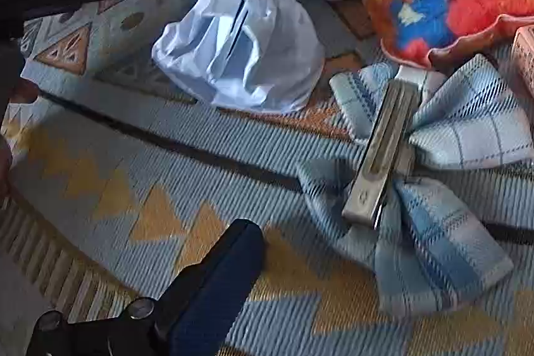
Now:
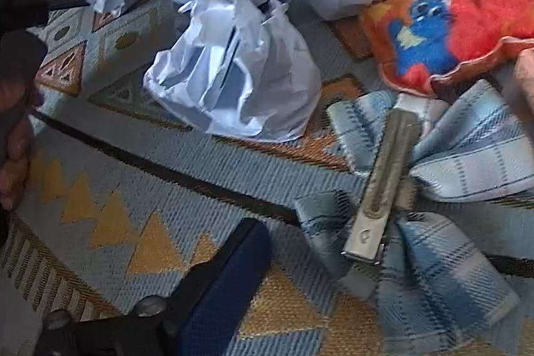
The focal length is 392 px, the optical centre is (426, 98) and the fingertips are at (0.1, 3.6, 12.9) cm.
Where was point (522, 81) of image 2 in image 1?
[518, 57]
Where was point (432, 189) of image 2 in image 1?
[430, 156]
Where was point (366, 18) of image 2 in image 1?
out of view
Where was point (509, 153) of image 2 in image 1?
[504, 124]
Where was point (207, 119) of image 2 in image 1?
[213, 89]
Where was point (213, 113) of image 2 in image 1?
[219, 82]
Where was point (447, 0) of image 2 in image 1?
out of view
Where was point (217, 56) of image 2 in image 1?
[225, 25]
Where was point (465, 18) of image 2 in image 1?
out of view
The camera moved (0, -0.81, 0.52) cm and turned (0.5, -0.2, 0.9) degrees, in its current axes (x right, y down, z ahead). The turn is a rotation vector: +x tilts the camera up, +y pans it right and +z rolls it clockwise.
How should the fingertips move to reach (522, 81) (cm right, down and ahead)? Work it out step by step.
In image 1: (518, 57)
Lens distortion: small
With the camera's turn undone = (518, 57) rotated by (-0.5, 0.2, -0.9) degrees = (519, 59)
Disparity in y = 59 - 81 = -22 px
Pixels from centre = 59 - 98 = -39 px
Depth = (focal length · move down - pixels from centre · move ahead) / disparity = (392 · (-0.81) - (-39) · 0.52) / (-22) = (-317.52 - (-20.28)) / (-22) = -297.24 / (-22) = 13.5 cm
Right of the camera = (x - centre x) · depth / focal length = (522 - 426) · 13.5 / 392 = 3.3 cm
Down from the camera = (y - centre y) · depth / focal length = (81 - 98) · 13.5 / 392 = -0.6 cm
Offset = (right, down, depth) - fingertips = (3.3, -0.6, 13.5) - (0.1, 3.6, 12.9) = (3.2, -4.2, 0.6) cm
Is that point where the fingertips would close? no
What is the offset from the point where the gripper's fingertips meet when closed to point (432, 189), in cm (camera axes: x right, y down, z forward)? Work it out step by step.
In image 1: (430, 156)
Lens distortion: small
With the camera's turn undone = (430, 156) rotated by (-0.5, 0.2, -0.9) degrees = (432, 159)
Disparity in y = 159 - 189 = -30 px
Pixels from centre = 159 - 98 = 61 px
Depth = (focal length · move down - pixels from centre · move ahead) / disparity = (392 · (-0.81) - 61 · 0.52) / (-30) = (-317.52 - 31.72) / (-30) = -349.24 / (-30) = 11.6 cm
Right of the camera = (x - centre x) · depth / focal length = (432 - 426) · 11.6 / 392 = 0.2 cm
Down from the camera = (y - centre y) · depth / focal length = (189 - 98) · 11.6 / 392 = 2.7 cm
Offset = (right, down, depth) - fingertips = (0.2, 2.7, 11.6) - (0.1, 3.6, 12.9) = (0.1, -0.9, -1.3) cm
Is that point where the fingertips would close? maybe
